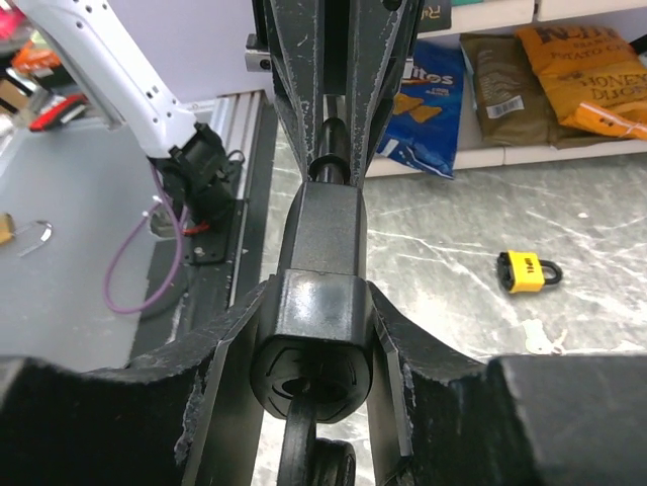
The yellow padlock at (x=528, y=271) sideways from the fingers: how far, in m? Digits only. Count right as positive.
0.230

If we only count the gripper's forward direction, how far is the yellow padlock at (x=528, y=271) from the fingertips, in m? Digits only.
0.183

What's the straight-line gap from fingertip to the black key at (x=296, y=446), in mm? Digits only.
72

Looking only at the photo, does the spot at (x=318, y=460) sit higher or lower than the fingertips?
lower

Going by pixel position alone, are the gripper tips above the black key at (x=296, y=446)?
yes

